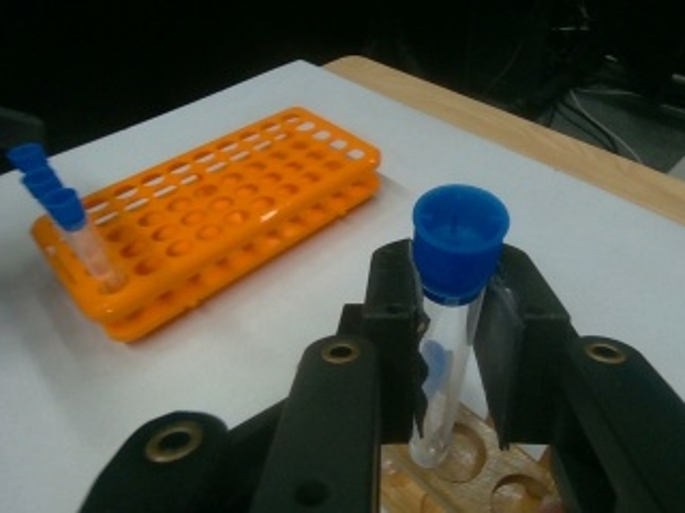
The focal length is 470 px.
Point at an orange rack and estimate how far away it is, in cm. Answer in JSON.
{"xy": [202, 216], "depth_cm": 34.1}
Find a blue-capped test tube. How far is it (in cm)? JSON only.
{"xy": [461, 221], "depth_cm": 7.5}
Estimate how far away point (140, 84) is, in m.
1.055
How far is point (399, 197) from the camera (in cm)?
42.4
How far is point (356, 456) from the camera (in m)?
0.050
